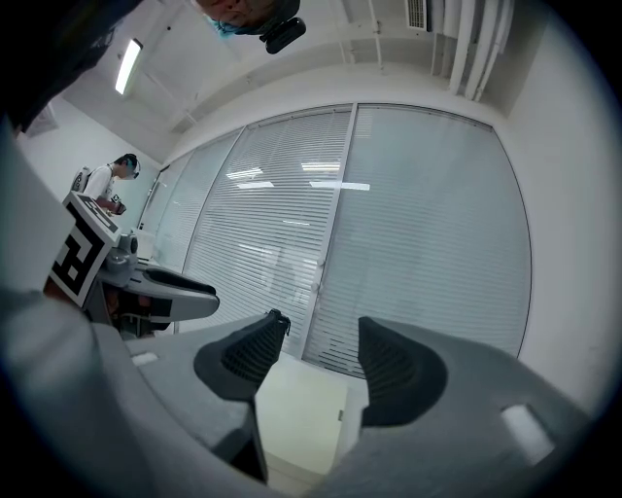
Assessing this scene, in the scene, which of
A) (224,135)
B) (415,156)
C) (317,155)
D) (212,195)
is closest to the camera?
(415,156)

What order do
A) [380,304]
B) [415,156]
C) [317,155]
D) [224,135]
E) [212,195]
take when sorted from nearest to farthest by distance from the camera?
[380,304]
[415,156]
[317,155]
[212,195]
[224,135]

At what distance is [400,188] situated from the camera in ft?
1.957

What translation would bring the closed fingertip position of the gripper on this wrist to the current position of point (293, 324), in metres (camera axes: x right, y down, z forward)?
(-0.077, 0.300, 0.495)

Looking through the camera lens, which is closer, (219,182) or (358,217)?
(358,217)

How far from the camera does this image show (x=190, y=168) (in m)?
1.361

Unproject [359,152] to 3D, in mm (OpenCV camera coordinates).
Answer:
(254, -510, 708)

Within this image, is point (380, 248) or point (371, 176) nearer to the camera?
point (380, 248)

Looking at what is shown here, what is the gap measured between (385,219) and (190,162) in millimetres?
2290

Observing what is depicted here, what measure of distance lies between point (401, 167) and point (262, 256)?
2.751 feet

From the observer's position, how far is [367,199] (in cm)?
63.3

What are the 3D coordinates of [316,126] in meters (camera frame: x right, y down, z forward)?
(0.024, -0.844, 0.882)

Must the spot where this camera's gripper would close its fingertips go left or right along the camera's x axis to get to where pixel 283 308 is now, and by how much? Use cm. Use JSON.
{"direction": "left", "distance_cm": 13.0}

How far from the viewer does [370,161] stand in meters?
0.674

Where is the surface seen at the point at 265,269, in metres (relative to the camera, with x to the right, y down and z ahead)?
(-0.237, 0.126, 0.711)

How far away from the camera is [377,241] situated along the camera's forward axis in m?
0.579

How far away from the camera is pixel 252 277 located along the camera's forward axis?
0.724 metres

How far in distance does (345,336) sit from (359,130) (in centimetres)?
110.4

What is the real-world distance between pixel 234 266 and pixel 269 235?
0.279 metres

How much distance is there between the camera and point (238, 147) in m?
1.112

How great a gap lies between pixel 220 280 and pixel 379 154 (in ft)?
3.801

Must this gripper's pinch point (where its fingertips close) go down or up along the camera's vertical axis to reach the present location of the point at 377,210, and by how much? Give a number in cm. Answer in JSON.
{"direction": "up", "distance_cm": 20.5}

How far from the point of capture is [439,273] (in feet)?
1.546

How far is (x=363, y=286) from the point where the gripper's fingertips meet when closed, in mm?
508

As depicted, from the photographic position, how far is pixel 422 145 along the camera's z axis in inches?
23.83

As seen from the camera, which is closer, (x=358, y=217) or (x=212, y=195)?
(x=358, y=217)

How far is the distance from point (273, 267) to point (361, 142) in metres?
0.845
